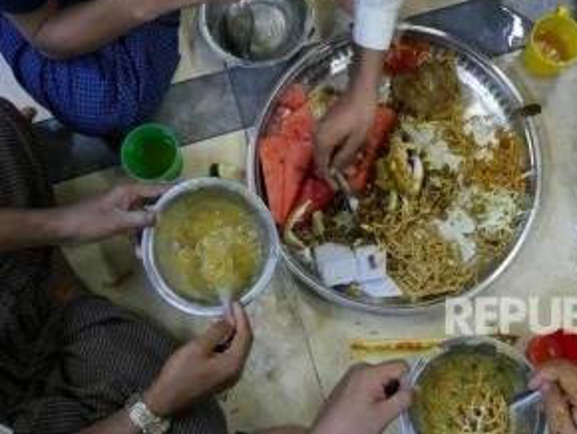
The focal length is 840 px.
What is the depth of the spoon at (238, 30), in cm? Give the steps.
Edges: (234, 2), (249, 60)
Physical size parallel to the image plane ≈ 15.3 cm
Apparent size = √((249 - 234)² + (60 - 2)²) = 60 px
Distance from the camera = focal length · physical size / apparent size = 840 · 15.3 / 60 = 214.2 cm
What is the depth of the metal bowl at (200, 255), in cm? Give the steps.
Edges: (140, 247), (279, 247)
Physical size parallel to the image plane ≈ 28.6 cm
Apparent size = 279 - 140 = 139 px
Distance from the camera = focal length · physical size / apparent size = 840 · 28.6 / 139 = 172.8 cm
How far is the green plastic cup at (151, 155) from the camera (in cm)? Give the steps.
Edges: (119, 153), (181, 153)
Physical size parallel to the image plane ≈ 14.8 cm
Apparent size = 181 - 119 = 62 px
Distance from the camera = focal length · physical size / apparent size = 840 · 14.8 / 62 = 200.5 cm
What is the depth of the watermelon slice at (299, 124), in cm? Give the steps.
Edges: (305, 103), (305, 139)
Physical size parallel to the image plane ≈ 9.0 cm
Apparent size = 139 - 103 = 36 px
Distance from the camera = focal length · physical size / apparent size = 840 · 9.0 / 36 = 210.0 cm
